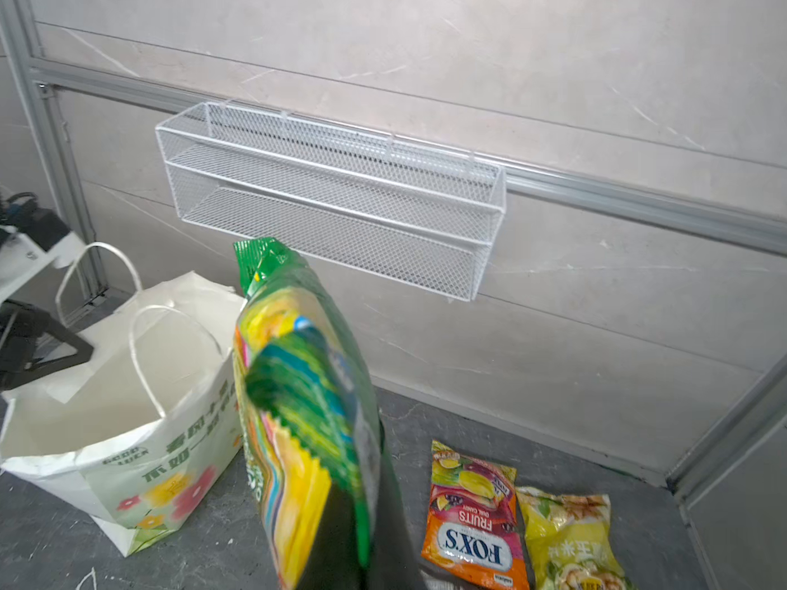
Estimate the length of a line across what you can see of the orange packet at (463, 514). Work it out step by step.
Actual size ≈ 12.4 cm
Edge pixels: (428, 511), (517, 520)
Apparent size = √((517 - 428)² + (520 - 511)²) = 89 px
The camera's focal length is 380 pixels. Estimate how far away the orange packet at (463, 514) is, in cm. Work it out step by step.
Depth = focal length × actual size / apparent size = 380 × 12.4 / 89 = 52.9 cm
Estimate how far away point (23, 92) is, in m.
0.636
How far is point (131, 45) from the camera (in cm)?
57.0
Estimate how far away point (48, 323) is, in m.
0.333
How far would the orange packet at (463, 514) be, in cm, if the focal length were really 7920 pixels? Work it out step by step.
Depth = focal length × actual size / apparent size = 7920 × 12.4 / 89 = 1103.5 cm
